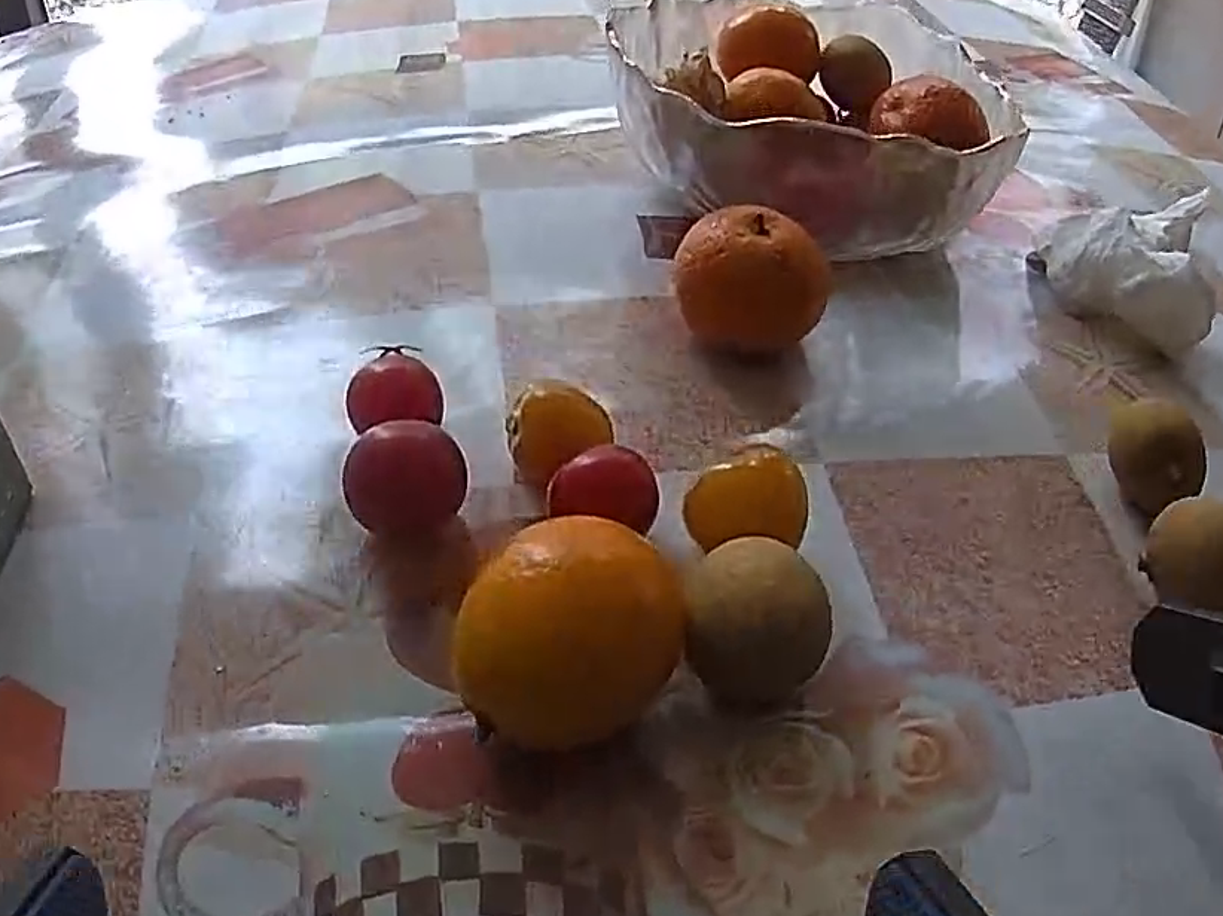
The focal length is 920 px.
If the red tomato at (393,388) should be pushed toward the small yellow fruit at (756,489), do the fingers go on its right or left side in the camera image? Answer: left
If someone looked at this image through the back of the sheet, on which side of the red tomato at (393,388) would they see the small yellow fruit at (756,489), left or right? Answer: left
